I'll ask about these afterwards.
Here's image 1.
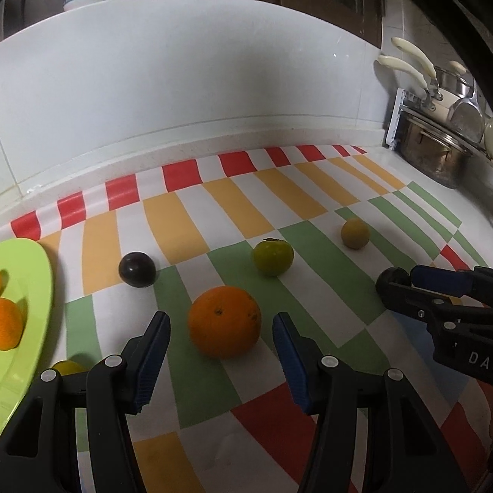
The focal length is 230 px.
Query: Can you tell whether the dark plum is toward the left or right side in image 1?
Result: Left.
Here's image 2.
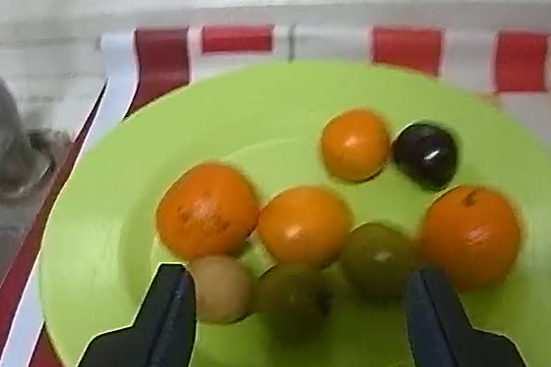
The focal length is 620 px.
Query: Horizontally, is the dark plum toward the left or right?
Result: Right.
